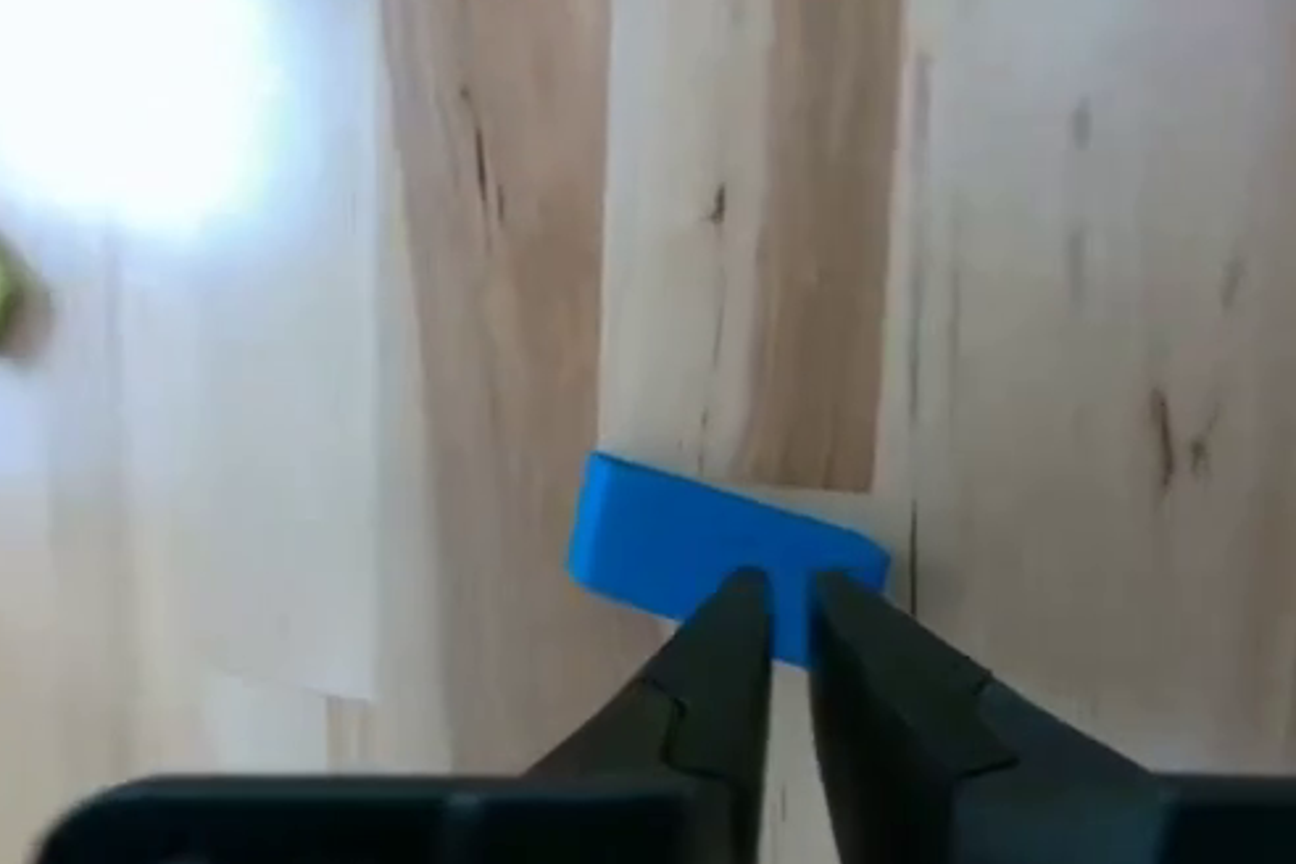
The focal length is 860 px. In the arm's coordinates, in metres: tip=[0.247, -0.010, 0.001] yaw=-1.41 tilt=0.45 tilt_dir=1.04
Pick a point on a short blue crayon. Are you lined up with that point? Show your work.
Short blue crayon: pixel (723, 546)
Where the gripper would land: (826, 590)
Gap right in the picture ≈ -0.014 m
Gap up in the picture ≈ 0.006 m
Picture right, in the arm's axes = (cos(yaw), sin(yaw)) = (cos(-1.41), sin(-1.41)) = (0.160, -0.987)
Picture up, in the arm's axes = (-sin(yaw), cos(yaw)) = (0.987, 0.160)
Move = gap right × picture right + gap up × picture up = -0.014 × (0.160, -0.987) + 0.006 × (0.987, 0.160) = (0.004, 0.015) m
New position = tip + move = (0.247, -0.010) + (0.004, 0.015) = (0.251, 0.005) m
Distance to move = √(0.004² + 0.015²) = 0.016 m
Lined up (within 0.02 m)? 0.016 < 0.02, so yes
